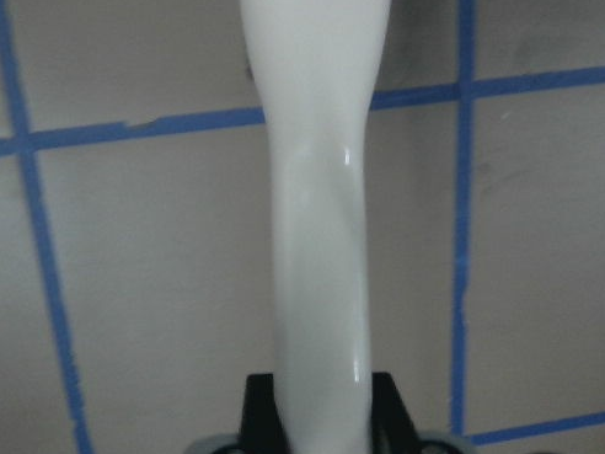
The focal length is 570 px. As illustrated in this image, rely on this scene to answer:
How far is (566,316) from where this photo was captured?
15.19 inches

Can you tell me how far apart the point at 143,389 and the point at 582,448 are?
0.315 m

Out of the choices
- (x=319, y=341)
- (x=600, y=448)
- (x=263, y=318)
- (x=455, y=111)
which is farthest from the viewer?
(x=600, y=448)

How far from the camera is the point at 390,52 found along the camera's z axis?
31.0 cm

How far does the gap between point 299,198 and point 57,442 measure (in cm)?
30.5

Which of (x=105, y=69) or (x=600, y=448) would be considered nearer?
(x=105, y=69)

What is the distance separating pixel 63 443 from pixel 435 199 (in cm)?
27.8

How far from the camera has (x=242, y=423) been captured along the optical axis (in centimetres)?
13.1

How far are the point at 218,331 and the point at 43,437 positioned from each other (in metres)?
0.130

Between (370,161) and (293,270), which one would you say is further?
(370,161)

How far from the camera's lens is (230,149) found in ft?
1.033

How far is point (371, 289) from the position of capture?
35.7 centimetres

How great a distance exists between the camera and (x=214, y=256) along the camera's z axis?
33.5 centimetres

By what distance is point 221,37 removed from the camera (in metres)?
0.294

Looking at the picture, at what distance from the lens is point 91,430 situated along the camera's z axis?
361 mm

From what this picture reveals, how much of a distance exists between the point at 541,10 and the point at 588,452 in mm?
314

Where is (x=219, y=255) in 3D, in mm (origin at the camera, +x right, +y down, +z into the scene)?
(-49, 17, 335)

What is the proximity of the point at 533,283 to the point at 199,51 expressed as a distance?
25.3cm

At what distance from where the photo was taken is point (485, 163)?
1.118 ft

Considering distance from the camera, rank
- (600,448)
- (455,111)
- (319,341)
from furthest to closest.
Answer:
(600,448) > (455,111) > (319,341)

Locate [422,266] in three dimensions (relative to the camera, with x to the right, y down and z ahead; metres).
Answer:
(0.074, 0.024, 0.357)

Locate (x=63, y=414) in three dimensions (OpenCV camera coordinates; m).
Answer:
(-0.149, 0.116, 0.354)

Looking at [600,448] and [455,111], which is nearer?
[455,111]
